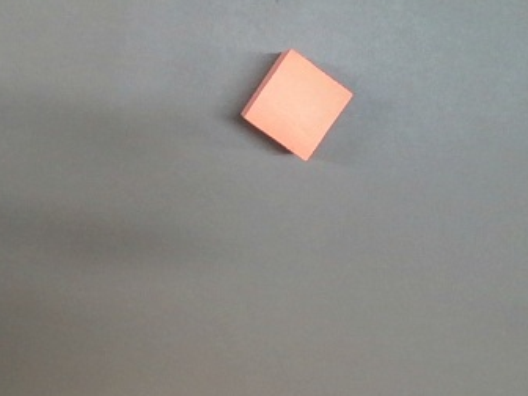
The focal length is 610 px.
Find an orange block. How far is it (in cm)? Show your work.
Position in the image: (297, 104)
Edge pixels: (273, 137), (320, 70)
Span in pixels = √((320 − 273)² + (137 − 70)²) = 82 px
Actual span ≈ 6.0 cm
Distance = focal length × actual span / span in pixels = 610 × 6.0 / 82 = 44.6 cm
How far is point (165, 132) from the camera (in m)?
0.530
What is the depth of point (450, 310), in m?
0.563
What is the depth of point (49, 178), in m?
0.545
